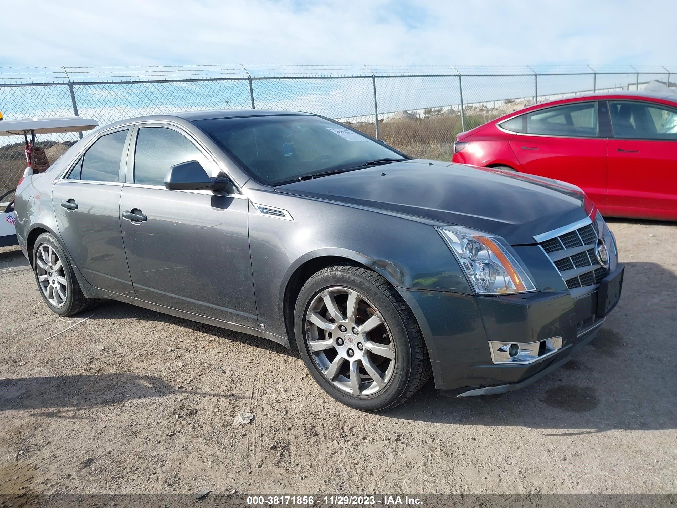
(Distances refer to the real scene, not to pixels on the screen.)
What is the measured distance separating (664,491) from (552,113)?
5.33 metres

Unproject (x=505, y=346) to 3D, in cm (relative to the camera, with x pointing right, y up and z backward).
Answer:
(79, -44, -261)

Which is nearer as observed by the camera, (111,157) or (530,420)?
(530,420)

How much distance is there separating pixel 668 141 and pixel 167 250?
5258 mm

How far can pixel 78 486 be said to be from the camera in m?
2.55

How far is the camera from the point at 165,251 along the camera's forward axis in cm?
373

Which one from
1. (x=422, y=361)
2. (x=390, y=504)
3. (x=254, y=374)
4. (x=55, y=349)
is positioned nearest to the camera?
(x=390, y=504)

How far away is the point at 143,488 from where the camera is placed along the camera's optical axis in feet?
8.18

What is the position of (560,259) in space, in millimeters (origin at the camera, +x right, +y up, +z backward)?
(1121, -26, -2779)

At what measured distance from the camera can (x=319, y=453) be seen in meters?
2.67

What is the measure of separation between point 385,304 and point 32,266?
393 centimetres

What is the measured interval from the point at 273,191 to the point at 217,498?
1683 millimetres

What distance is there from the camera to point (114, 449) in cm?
282

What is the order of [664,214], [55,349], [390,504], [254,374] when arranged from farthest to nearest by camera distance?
[664,214] → [55,349] → [254,374] → [390,504]

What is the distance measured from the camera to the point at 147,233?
3807 mm

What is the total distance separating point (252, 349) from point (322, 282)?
1225 millimetres

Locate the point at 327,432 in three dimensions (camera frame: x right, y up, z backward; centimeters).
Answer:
(-5, -92, -285)

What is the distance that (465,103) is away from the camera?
1388cm

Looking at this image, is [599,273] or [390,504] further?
[599,273]

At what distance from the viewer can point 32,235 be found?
5016 millimetres

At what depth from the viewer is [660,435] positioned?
2.60 metres

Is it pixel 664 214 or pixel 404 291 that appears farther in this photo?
pixel 664 214

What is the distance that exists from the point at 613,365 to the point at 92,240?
12.4 feet
